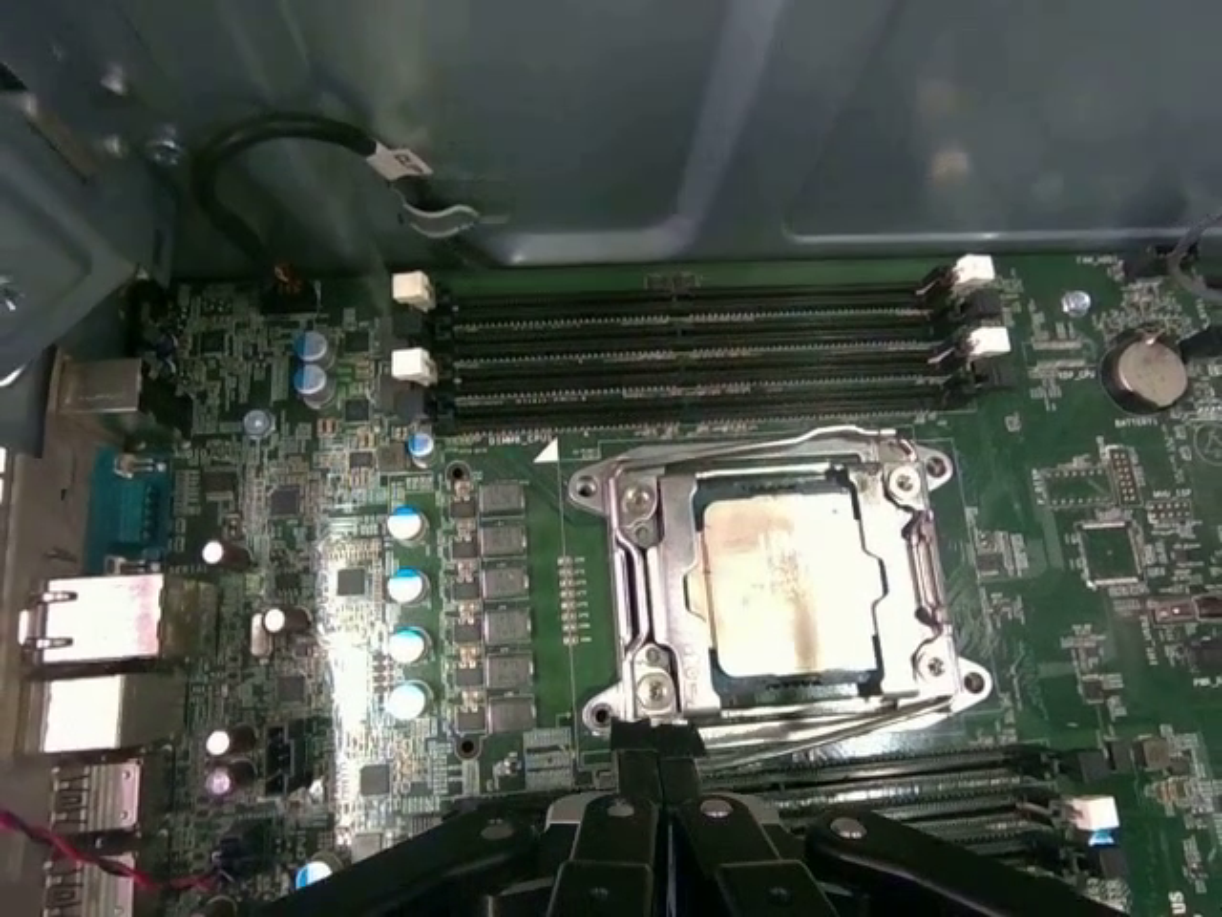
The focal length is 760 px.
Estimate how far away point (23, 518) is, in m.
0.153
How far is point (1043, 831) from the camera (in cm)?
17.9
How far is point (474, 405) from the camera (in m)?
0.196
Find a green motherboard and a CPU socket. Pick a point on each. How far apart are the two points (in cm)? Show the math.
Green motherboard: pixel (1079, 505), depth ≈ 20.7 cm
CPU socket: pixel (778, 574), depth ≈ 18.7 cm
Difference across the image ≈ 8.9 cm
Depth difference = 20.7 - 18.7 = 2.0 cm
Distance = √(difference across the image² + depth difference²) = √(8.9² + 2.0²) = 9.1 cm
